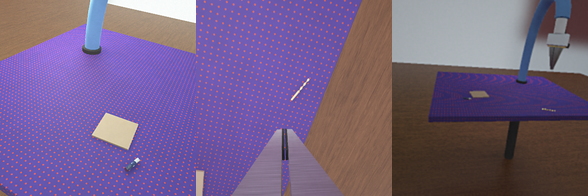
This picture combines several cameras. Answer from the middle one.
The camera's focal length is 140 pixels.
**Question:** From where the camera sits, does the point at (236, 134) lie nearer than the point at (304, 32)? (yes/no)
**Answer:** No

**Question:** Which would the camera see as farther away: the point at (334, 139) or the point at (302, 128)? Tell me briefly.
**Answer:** The point at (334, 139) is more distant.

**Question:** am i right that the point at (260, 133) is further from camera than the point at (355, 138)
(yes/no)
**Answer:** No

